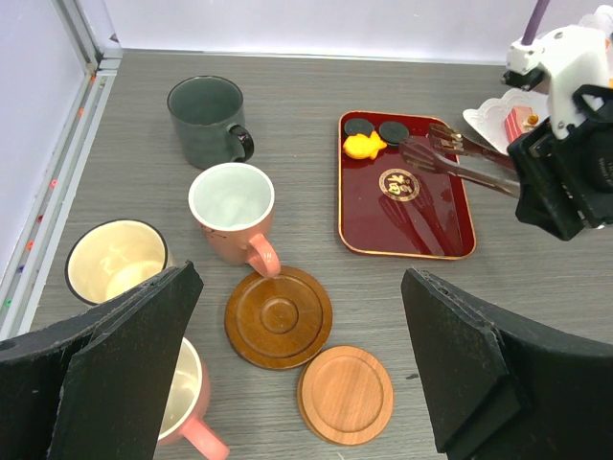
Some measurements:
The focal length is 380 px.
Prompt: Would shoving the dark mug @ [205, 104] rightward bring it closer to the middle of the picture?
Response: Yes.

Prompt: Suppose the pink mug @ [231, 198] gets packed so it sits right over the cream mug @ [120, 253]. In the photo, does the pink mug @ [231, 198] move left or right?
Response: Left.

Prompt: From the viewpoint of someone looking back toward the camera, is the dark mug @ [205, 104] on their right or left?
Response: Right.

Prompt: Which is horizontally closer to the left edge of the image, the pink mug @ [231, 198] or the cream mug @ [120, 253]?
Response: The cream mug.

